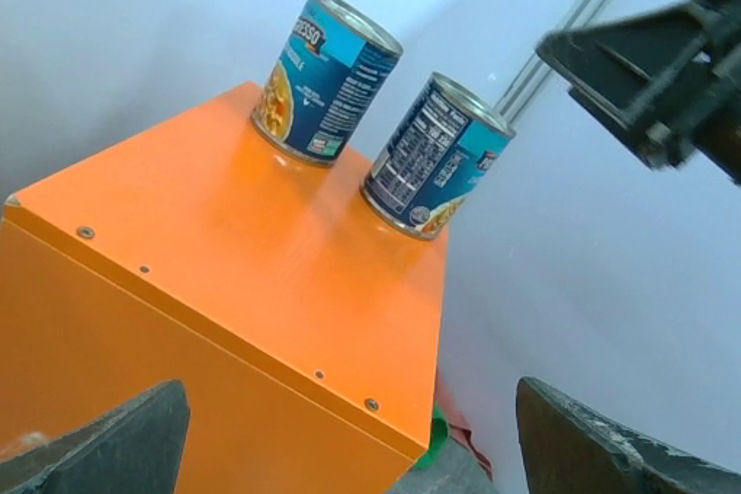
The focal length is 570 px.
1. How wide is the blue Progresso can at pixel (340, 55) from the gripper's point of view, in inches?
Width-wise, the blue Progresso can at pixel (340, 55) comes in at 3.1 in.
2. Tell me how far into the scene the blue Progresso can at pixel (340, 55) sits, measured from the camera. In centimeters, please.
The estimated depth of the blue Progresso can at pixel (340, 55) from the camera is 42.3 cm.
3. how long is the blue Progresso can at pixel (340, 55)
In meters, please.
The longest visible dimension of the blue Progresso can at pixel (340, 55) is 0.118 m.
